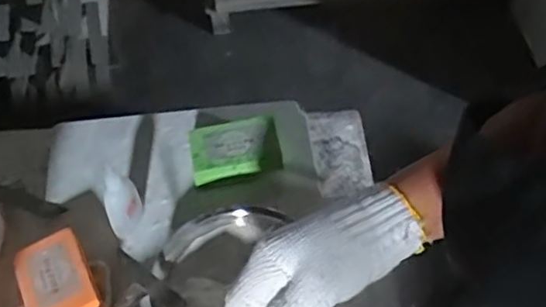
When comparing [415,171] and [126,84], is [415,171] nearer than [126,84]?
Yes

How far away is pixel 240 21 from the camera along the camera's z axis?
6.438 feet

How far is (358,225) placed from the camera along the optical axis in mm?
390

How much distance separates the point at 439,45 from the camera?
182.7 centimetres

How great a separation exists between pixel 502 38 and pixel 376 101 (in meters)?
0.40

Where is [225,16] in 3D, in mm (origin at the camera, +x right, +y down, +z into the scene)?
(-149, -430, 1948)

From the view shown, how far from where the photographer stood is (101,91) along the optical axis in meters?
1.82

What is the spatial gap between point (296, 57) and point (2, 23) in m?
0.87

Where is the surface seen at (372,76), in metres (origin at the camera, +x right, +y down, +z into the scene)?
(0.288, -0.223, 1.820)

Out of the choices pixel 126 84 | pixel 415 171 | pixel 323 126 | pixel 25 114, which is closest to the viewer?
pixel 415 171

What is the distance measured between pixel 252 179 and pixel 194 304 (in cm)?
15.0

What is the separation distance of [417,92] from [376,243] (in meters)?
1.46

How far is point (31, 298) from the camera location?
51.7 cm

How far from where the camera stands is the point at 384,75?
5.950 feet

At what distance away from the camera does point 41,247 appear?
55.2cm

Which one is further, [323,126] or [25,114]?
[25,114]

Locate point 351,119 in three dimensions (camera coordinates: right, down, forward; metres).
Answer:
(0.088, -0.038, 0.707)

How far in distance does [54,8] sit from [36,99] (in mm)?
285

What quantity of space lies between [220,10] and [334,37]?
1.191ft

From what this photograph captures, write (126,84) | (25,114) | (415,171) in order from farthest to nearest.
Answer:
(126,84) → (25,114) → (415,171)

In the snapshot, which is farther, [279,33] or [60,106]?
[279,33]

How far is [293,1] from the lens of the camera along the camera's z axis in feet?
6.21

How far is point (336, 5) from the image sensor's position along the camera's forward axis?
1909 millimetres
